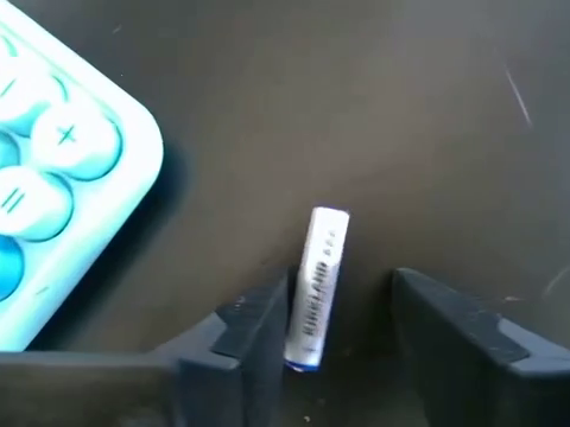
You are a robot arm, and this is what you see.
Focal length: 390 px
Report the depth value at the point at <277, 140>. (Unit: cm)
10 cm
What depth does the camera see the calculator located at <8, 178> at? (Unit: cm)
9 cm
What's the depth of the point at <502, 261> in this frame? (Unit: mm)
95 mm
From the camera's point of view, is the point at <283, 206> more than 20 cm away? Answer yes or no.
No
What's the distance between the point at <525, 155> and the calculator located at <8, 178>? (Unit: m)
0.13 m
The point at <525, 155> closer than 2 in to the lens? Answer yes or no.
No
